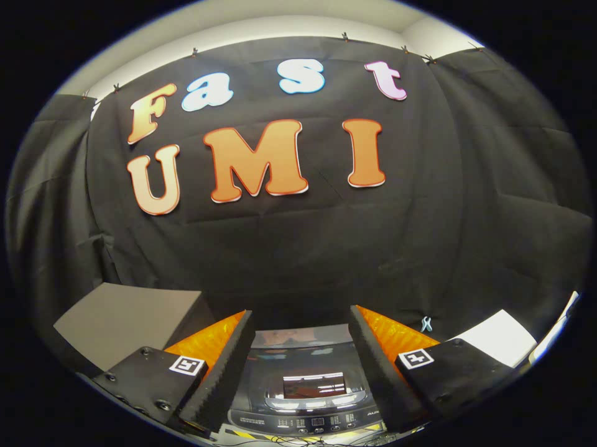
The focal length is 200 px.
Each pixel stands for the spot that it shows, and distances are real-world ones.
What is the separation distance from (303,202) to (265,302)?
1.814 ft

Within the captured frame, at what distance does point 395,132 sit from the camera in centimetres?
74.2

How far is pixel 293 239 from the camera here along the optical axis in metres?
0.809

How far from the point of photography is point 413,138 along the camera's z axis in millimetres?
754

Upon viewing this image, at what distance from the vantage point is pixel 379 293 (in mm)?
929

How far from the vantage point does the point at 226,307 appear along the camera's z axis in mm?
854

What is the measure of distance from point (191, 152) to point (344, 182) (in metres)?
0.633

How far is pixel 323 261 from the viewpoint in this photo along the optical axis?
844mm

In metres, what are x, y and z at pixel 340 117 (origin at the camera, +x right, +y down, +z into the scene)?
(0.172, -0.507, 0.704)

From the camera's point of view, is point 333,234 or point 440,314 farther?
point 440,314

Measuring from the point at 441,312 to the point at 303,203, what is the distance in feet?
4.148

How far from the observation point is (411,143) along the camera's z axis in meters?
0.761

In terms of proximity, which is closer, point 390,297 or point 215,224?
point 215,224

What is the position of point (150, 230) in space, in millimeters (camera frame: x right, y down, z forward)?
(-685, 31, 737)

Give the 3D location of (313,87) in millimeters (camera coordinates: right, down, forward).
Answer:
(64, -671, 658)

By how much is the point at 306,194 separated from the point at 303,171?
0.101 m

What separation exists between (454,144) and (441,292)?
1044 millimetres

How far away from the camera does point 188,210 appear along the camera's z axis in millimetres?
734

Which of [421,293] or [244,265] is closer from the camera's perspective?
[244,265]

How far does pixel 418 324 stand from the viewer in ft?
3.470

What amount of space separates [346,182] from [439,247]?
69.4 cm
